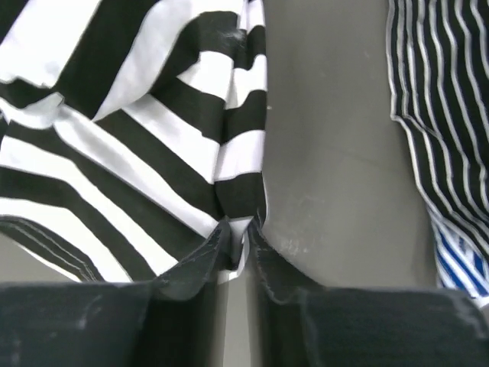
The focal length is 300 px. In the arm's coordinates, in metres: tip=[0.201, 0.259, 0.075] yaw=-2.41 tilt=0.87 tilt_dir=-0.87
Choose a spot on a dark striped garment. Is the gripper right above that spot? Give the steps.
Dark striped garment: at (133, 101)
Spot straight below the gripper: (236, 226)
Gap right in the image ≈ -0.052 m
Gap up in the image ≈ 0.062 m
Image right, in the arm's axes = (cos(yaw), sin(yaw)) = (cos(-2.41), sin(-2.41)) = (-0.744, -0.668)
Image up, in the arm's axes = (-sin(yaw), cos(yaw)) = (0.668, -0.744)
Move = gap right · image right + gap up · image up = -0.052 · (-0.744, -0.668) + 0.062 · (0.668, -0.744) = (0.080, -0.011) m
New position = tip + move = (0.201, 0.259) + (0.080, -0.011) = (0.281, 0.248) m
Length of the move = √(0.080² + (-0.011)²) = 0.081 m
Lined up (within 0.02 m)? 0.081 ≥ 0.02, so no
